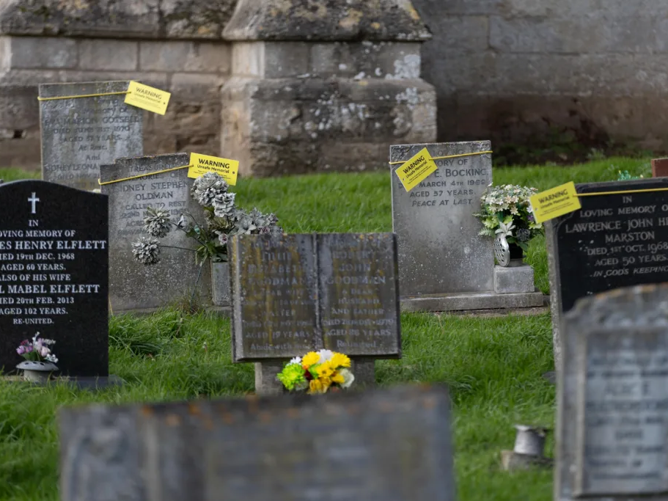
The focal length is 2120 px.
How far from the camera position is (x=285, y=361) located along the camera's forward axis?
33.4 feet

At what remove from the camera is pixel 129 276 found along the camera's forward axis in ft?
44.7

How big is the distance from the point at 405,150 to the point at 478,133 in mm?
9377

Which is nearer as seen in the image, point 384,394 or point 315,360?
point 384,394

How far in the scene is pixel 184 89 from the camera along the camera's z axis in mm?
20961

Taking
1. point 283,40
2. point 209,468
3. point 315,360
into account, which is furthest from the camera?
point 283,40

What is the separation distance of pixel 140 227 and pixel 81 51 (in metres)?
7.02

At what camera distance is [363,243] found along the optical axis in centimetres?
1017

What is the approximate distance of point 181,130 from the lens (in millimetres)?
21281

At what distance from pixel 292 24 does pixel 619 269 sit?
31.7ft

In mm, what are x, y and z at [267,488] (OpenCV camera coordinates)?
(-157, 559, 4992)

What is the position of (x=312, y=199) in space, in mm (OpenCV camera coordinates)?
(-175, -416, 17437)

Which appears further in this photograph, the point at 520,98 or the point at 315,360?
the point at 520,98

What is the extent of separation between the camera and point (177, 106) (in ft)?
69.2

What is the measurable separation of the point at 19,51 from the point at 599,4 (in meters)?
6.57

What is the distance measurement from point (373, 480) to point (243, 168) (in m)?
15.5

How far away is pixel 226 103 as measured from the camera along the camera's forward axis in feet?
68.8

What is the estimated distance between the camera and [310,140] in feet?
65.5

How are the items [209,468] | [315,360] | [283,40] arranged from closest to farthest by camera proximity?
[209,468] < [315,360] < [283,40]

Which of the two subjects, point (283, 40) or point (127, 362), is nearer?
point (127, 362)

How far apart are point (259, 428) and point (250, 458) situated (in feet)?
0.25

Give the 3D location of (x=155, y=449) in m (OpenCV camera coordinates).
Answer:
(-0.43, 0.47, 5.06)

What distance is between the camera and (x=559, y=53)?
22977 mm
